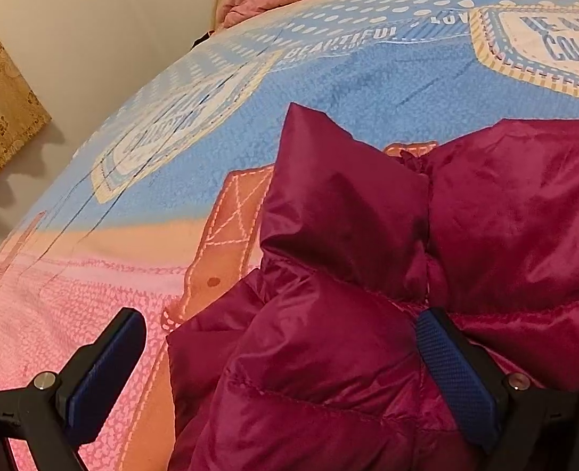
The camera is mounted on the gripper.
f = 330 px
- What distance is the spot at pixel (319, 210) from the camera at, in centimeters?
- The spot at pixel (319, 210) sits about 9.0 centimeters away.
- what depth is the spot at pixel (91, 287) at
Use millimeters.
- Close to 229 millimeters.
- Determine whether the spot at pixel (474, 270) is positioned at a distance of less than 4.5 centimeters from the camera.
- Nope.
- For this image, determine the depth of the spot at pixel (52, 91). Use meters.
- 1.192 meters from the camera.
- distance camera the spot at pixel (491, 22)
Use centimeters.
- That's 28.2 centimeters.
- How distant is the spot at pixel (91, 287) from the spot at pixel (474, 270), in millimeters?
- Around 260 millimeters.
